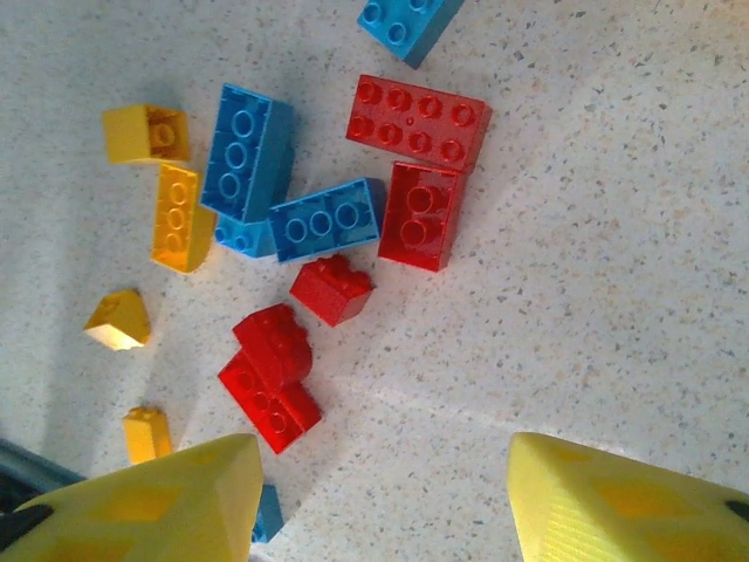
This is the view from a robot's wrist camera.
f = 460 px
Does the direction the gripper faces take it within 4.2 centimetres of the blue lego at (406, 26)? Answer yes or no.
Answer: no
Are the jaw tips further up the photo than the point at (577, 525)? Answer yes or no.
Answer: yes
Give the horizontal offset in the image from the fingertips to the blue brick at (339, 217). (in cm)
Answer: 2.1 to the left
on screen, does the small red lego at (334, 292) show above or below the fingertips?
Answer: above
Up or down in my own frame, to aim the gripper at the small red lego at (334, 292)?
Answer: down
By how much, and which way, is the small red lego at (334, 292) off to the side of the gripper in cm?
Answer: 2.3 to the left
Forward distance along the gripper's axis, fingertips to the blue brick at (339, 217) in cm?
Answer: 16.0
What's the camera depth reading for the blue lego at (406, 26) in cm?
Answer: 20.5
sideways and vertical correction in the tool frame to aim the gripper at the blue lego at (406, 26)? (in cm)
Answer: 1.2 to the right, 8.6 up
